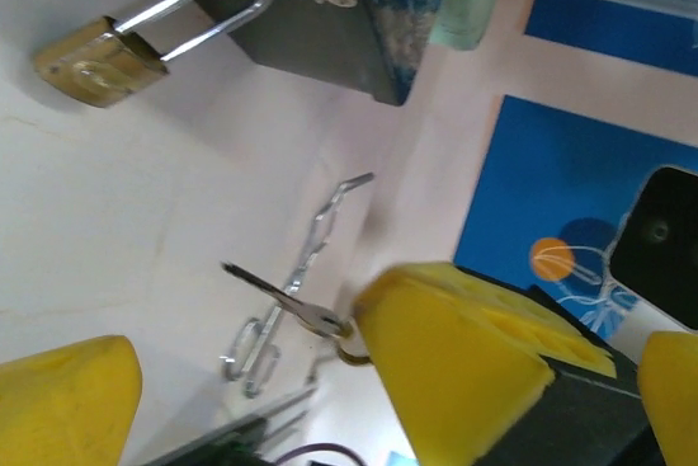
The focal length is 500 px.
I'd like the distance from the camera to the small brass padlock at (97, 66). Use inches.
Its depth is about 5.8 inches.
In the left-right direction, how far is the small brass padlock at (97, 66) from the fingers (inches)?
Estimate: 3.4 inches to the left.
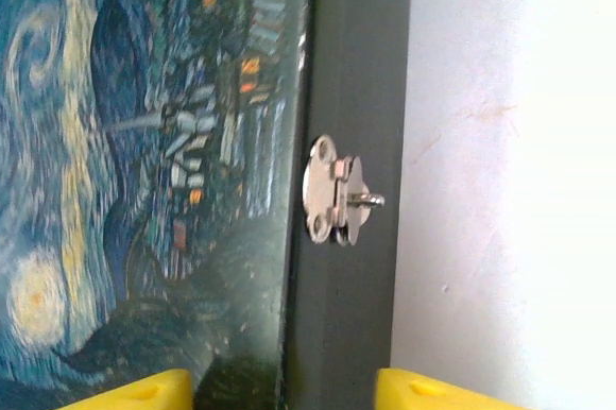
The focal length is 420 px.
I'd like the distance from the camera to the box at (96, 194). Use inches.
Its depth is about 4.4 inches.
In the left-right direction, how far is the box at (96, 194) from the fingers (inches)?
Estimate: 2.0 inches to the left.
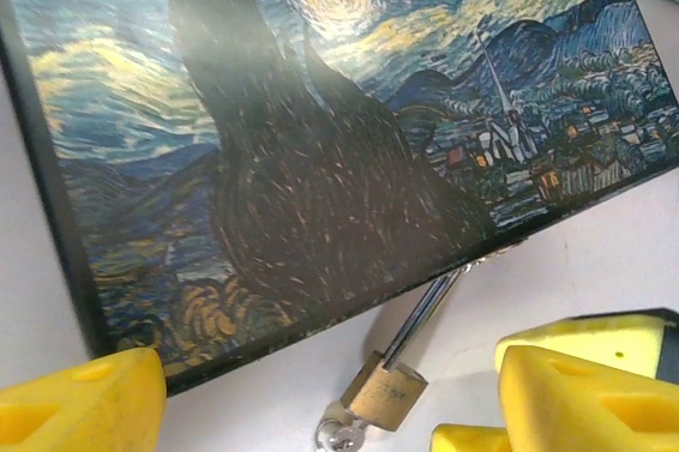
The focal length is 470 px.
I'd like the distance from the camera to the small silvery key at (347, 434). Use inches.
Its depth is about 7.9 inches.
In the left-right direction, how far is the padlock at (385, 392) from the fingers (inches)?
Estimate: 0.9 inches to the right.
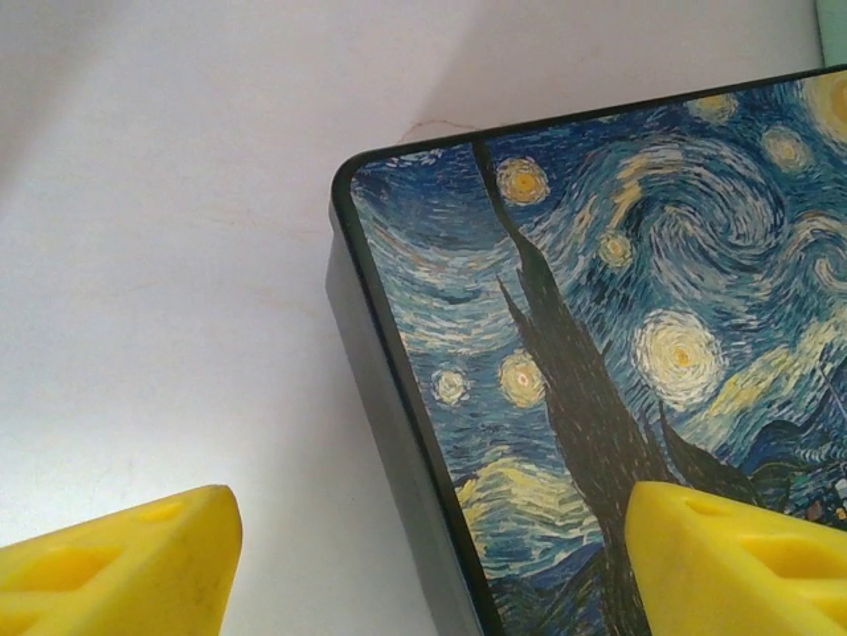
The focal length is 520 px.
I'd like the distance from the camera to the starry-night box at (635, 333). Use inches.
Its depth is about 6.6 inches.
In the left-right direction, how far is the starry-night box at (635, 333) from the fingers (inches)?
Estimate: 2.6 inches to the right.
